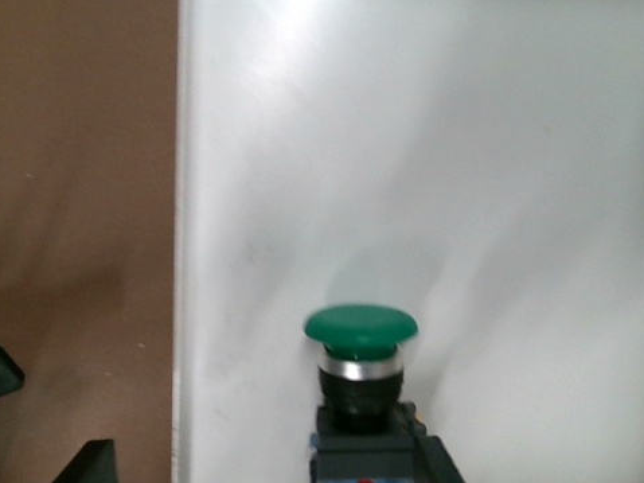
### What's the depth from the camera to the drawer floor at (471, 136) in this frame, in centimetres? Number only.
21.0

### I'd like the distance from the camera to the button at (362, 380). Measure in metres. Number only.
0.175

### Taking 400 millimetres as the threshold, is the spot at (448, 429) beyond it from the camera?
no

